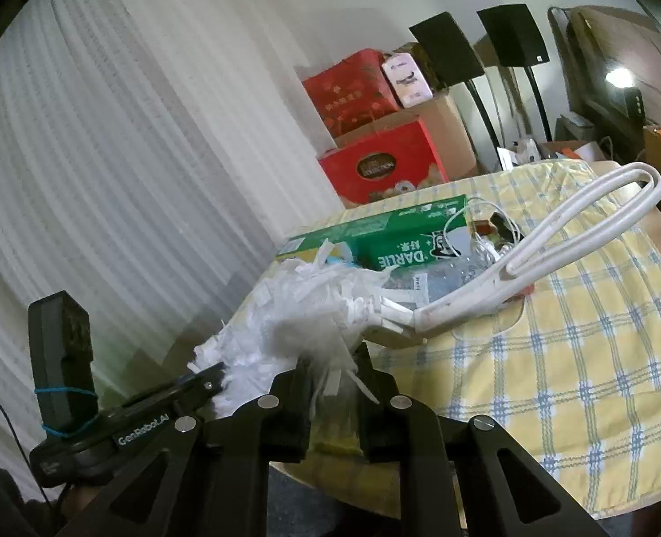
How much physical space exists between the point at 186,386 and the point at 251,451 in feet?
0.381

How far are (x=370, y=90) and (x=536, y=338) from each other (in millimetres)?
735

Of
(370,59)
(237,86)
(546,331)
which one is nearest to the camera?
(546,331)

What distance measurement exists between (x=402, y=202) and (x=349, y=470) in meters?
0.366

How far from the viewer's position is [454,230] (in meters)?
0.207

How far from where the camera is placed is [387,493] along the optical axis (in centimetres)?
11.5

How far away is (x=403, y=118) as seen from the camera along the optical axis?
0.651m

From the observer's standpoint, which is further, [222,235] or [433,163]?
[433,163]

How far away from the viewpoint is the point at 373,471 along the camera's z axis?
0.130 meters

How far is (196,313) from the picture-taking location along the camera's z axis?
55.4cm

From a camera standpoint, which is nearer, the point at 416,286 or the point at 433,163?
the point at 416,286

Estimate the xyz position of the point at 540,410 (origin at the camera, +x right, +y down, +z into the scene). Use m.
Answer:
(0.121, 0.080, 0.105)

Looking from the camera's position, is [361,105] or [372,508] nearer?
[372,508]

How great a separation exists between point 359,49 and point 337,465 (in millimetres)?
1243

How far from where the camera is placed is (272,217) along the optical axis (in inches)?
22.39

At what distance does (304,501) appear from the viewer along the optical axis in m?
0.165

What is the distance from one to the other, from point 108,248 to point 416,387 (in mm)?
534

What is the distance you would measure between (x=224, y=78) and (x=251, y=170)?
24.6 cm

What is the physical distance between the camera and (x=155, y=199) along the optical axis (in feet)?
1.475

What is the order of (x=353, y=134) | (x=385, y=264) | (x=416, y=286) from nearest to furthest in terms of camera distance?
(x=416, y=286)
(x=385, y=264)
(x=353, y=134)

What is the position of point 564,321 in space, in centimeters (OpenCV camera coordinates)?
(16.2, 3.5, 13.4)

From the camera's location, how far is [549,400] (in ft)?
0.349

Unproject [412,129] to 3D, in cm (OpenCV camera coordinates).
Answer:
(20.3, -34.8, 59.5)
